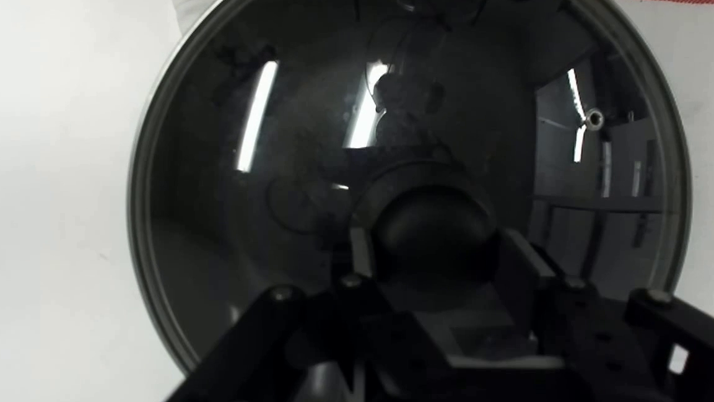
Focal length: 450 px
What depth would a depth sensor at the camera report for pixel (196, 17), in cm? Round it. Return JSON.

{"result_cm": 31}

The black knob at (433, 225) — depth, in cm? Round it. Return JSON.

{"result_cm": 16}

Give an estimate of the distance between pixel (196, 17) and the black knob at (433, 225). Measure in cm. Round it. Return JSON.

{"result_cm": 24}

I'm trying to tell which is farther from the camera, pixel (658, 301) or pixel (448, 245). Return JSON.

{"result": "pixel (448, 245)"}

How far back from the lens is pixel (5, 376), in cm? Round it. Return JSON.

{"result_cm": 35}

Looking at this photo, what's the depth of pixel (655, 44), in cm? Round it. Return JSON.

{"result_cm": 30}

Guess how far pixel (41, 326) is from the lens. Measure in cm. Round it. Return JSON.

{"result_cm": 35}

